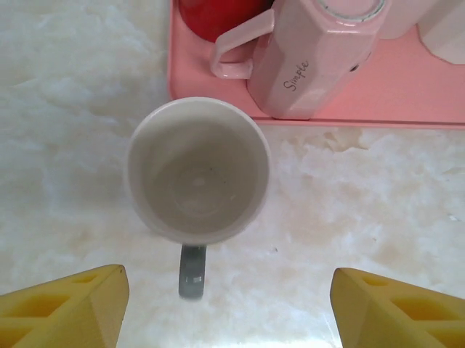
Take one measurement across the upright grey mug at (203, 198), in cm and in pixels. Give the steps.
Physical size ≈ 7.5 cm
Opposite edges: (129, 148), (246, 227)
Size in pixels = √((246 − 129)² + (227 − 148)²) = 141 px
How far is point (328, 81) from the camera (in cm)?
20.0
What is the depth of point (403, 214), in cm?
26.8
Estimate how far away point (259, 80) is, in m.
0.24
